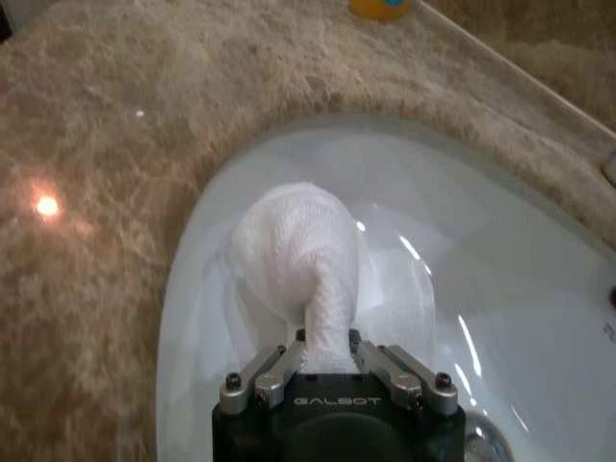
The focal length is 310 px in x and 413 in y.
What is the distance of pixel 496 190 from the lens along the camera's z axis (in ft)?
0.996

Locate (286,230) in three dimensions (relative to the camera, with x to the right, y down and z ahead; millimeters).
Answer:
(-17, -1, 205)

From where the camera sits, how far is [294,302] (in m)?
0.196

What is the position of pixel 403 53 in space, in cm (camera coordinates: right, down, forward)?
(10.3, -15.3, 35.7)

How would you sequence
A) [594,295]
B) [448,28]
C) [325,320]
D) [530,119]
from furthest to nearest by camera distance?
1. [448,28]
2. [530,119]
3. [594,295]
4. [325,320]

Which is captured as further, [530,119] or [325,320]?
[530,119]

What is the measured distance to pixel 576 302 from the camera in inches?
10.79

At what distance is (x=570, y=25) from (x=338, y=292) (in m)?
0.344

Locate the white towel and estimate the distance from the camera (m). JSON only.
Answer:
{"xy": [299, 245], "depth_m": 0.196}

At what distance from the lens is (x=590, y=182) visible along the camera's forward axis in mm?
264

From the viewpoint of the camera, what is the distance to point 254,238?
216 millimetres

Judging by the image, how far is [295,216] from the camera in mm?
208

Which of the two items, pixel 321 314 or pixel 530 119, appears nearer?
pixel 321 314

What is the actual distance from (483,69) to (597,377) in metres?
0.262

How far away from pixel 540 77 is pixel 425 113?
16.5 cm

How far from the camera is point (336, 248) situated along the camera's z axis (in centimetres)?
19.4

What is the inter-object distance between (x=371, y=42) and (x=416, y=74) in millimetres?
65

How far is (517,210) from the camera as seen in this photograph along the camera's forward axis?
29.6cm
